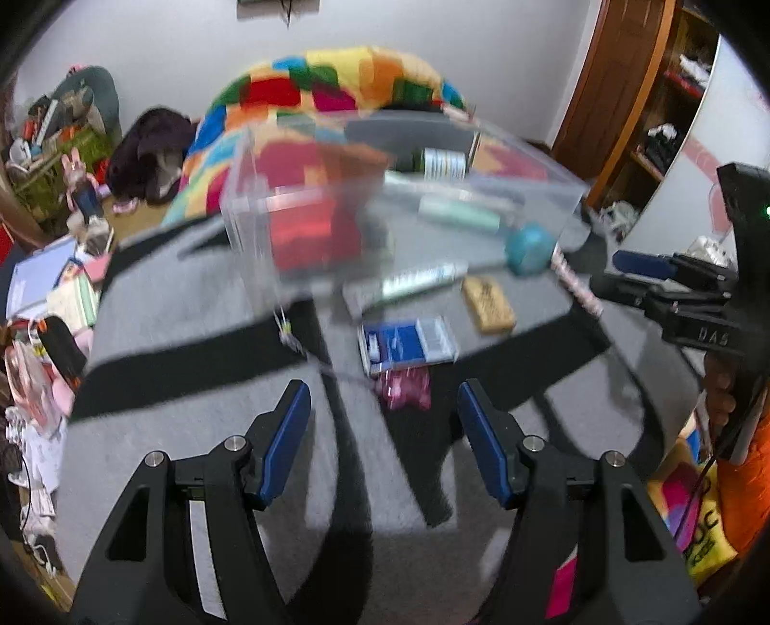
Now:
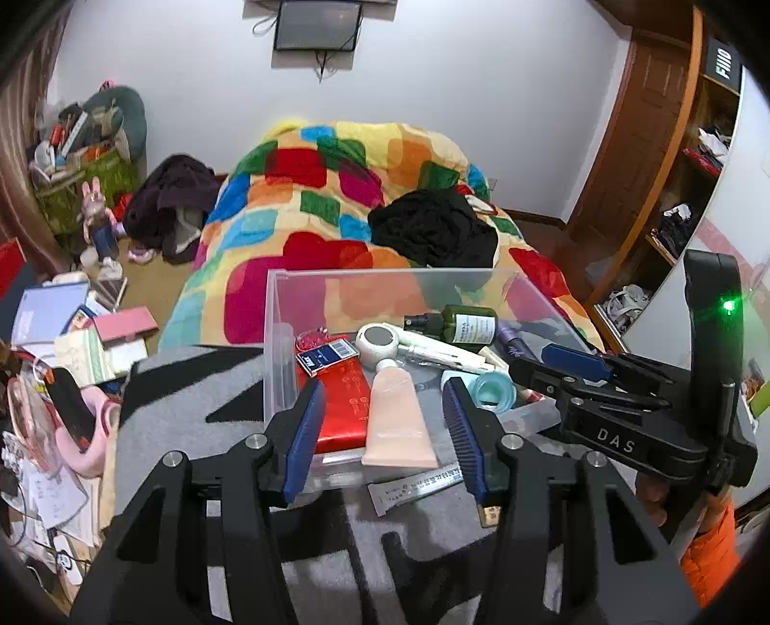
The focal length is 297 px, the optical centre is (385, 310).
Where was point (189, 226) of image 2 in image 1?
[170, 168]
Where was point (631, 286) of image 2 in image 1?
[621, 202]
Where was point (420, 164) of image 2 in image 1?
[393, 80]
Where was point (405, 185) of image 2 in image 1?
[379, 99]
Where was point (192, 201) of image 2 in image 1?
[171, 142]
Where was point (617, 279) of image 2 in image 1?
[605, 196]
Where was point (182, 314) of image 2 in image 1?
[167, 222]
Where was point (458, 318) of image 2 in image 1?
[427, 155]
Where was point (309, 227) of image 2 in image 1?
[286, 137]
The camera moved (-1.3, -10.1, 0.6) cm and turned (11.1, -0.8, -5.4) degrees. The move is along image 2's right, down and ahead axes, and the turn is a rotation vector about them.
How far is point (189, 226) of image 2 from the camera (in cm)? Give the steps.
Same point in image 1: (170, 168)
Lens distortion: too large to triangulate
Depth by eye: about 68.6 cm
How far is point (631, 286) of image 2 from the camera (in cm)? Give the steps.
Same point in image 1: (621, 202)
Lens distortion: too large to triangulate
Depth by eye: about 123.0 cm
